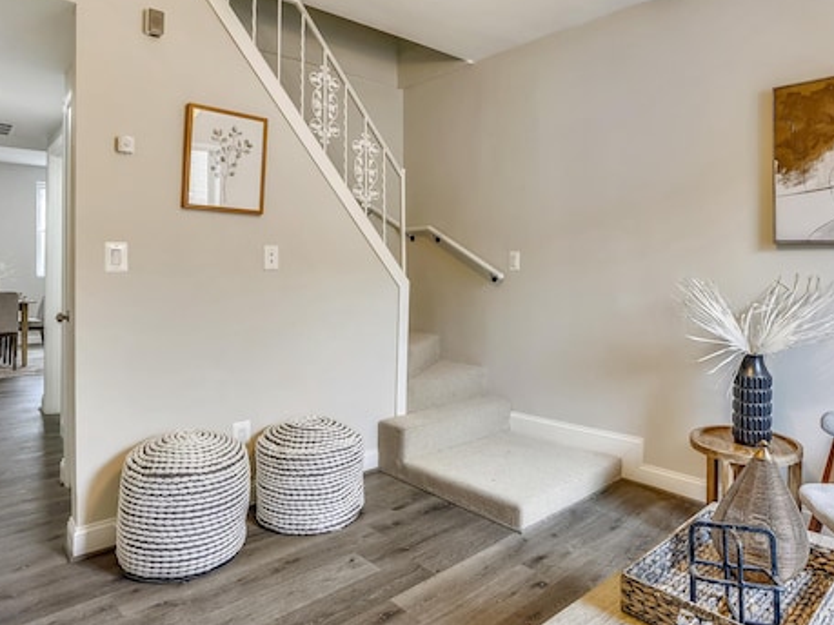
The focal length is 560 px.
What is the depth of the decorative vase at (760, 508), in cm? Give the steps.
Edges: (767, 448), (767, 573)
Actual size: about 29.0 cm
Apparent size = 573 - 448 = 125 px
Depth = focal length * actual size / apparent size = 560 * 29.0 / 125 = 129.9 cm
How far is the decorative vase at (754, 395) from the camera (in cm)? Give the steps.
Edges: (752, 355), (752, 447)
Actual size: about 37.1 cm
Apparent size = 447 - 355 = 92 px
Depth = focal length * actual size / apparent size = 560 * 37.1 / 92 = 225.8 cm
